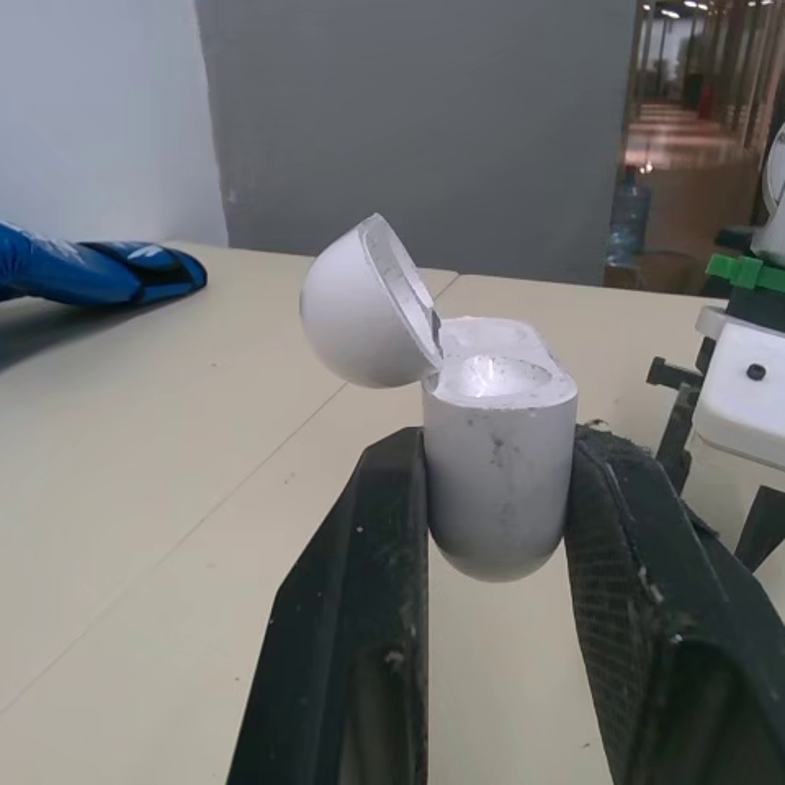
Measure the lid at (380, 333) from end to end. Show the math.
Physical size ≈ 2.1 cm
Endpoints: (328, 249), (411, 382)
Size in pixels = √((411 - 328)² + (382 - 249)²) = 157 px
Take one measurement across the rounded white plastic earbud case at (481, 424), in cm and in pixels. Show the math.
Physical size ≈ 4.9 cm
Endpoints: (357, 227), (556, 544)
Size in pixels = √((556 - 357)² + (544 - 227)²) = 374 px
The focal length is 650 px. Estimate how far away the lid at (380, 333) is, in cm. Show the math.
Depth = focal length × physical size / size in pixels = 650 × 2.1 / 157 = 8.7 cm
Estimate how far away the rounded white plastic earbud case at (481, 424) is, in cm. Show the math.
Depth = focal length × physical size / size in pixels = 650 × 4.9 / 374 = 8.5 cm
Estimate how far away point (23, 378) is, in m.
0.49
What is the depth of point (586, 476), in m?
0.08
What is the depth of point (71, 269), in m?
0.53
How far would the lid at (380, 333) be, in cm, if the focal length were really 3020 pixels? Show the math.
Depth = focal length × physical size / size in pixels = 3020 × 2.1 / 157 = 40.4 cm
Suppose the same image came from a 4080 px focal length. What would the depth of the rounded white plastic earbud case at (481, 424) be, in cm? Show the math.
Depth = focal length × physical size / size in pixels = 4080 × 4.9 / 374 = 53.5 cm
